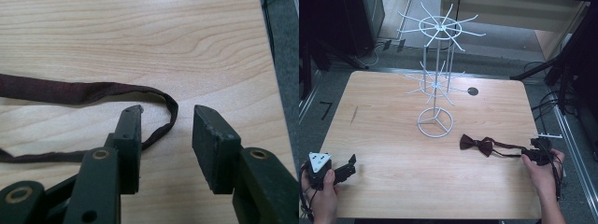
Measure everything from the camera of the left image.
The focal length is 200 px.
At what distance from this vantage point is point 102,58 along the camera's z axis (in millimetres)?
139

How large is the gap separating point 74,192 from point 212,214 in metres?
0.092

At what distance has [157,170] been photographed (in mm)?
122

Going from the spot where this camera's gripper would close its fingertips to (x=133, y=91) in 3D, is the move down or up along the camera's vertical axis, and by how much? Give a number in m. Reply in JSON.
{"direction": "up", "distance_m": 0.020}

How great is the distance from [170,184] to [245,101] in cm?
7.1

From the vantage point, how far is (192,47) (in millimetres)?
140

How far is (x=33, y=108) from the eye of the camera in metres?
0.131

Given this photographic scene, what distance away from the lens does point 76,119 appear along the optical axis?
12.9 cm

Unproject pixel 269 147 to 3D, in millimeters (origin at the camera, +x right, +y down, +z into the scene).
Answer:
(74, 22, 124)

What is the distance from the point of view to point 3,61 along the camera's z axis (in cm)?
14.0

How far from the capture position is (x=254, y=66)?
0.446 feet

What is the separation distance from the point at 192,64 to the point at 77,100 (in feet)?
0.261

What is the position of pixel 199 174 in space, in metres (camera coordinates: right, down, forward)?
(0.030, 0.038, 0.120)

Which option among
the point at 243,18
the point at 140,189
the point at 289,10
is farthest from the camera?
the point at 289,10

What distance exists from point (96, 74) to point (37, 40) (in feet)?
0.166

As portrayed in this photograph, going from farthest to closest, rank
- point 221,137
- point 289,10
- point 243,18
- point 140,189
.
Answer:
point 289,10, point 243,18, point 140,189, point 221,137

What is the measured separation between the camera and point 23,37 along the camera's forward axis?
0.144m

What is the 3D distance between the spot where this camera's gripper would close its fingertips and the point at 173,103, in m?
0.022

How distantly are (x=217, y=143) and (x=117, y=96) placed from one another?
0.257 ft

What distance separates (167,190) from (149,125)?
0.130 feet

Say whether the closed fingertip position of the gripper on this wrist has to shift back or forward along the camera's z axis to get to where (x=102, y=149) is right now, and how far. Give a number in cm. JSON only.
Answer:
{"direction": "back", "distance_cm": 4.1}

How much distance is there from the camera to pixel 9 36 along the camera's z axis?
0.474 feet

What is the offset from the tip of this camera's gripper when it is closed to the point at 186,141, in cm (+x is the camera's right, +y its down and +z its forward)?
(1.3, 1.2, 1.3)

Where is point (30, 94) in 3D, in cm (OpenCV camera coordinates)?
(-7.7, -1.1, 13.1)

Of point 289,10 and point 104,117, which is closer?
point 104,117

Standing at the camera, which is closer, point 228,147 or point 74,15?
point 228,147
